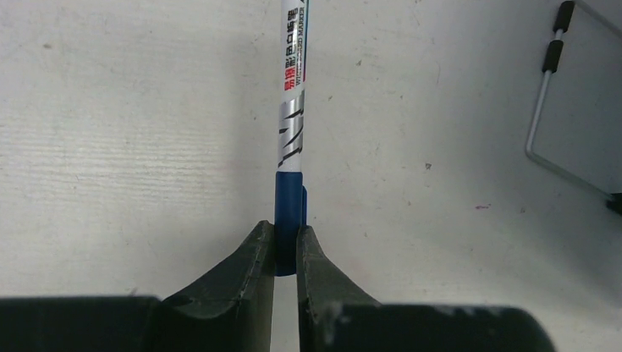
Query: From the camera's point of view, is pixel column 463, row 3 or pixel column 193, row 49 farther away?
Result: Pixel column 463, row 3.
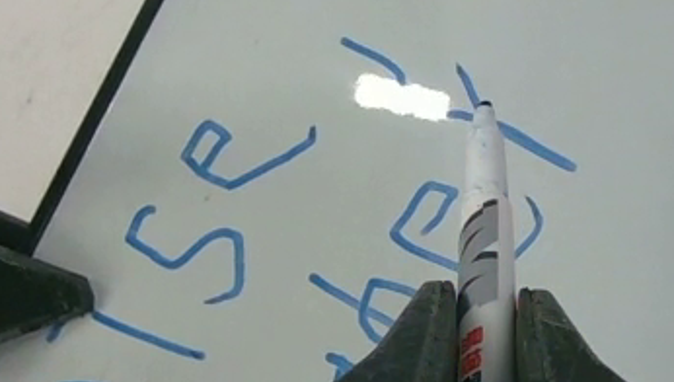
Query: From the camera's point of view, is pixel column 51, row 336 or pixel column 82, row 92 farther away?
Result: Pixel column 82, row 92.
